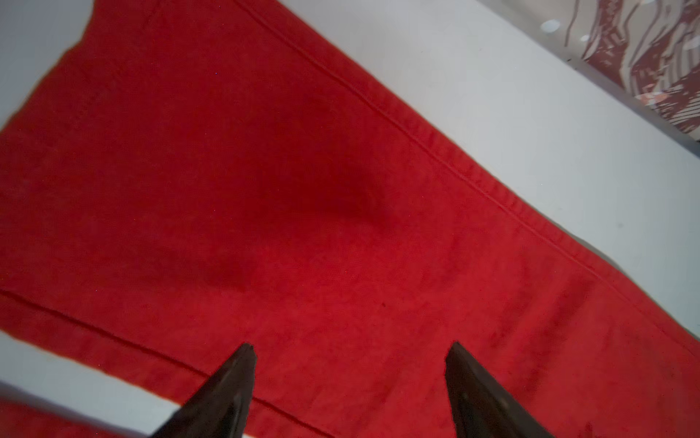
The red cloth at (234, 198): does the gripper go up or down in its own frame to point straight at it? Up.
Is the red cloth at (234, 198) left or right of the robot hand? Left.
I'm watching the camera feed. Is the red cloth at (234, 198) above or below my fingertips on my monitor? Above.
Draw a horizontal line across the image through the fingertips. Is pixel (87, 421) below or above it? Below.
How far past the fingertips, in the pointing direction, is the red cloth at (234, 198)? Approximately 53 millimetres.
